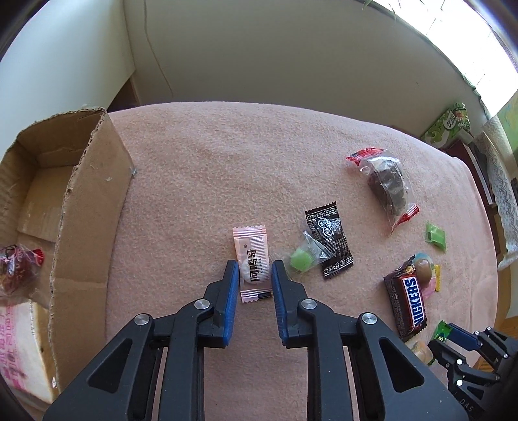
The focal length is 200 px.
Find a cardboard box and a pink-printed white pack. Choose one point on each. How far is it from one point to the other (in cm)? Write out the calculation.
Cardboard box: at (92, 165), depth ≈ 7.9 cm
Pink-printed white pack: at (251, 242), depth ≈ 12.3 cm
Offset across the image ≈ 9.6 cm
Depth offset = 12.3 - 7.9 = 4.4 cm
Total distance = √(offset across the image² + depth offset²) = √(9.6² + 4.4²) = 10.6 cm
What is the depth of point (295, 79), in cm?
47.9
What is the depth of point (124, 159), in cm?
11.8
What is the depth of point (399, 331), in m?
0.115
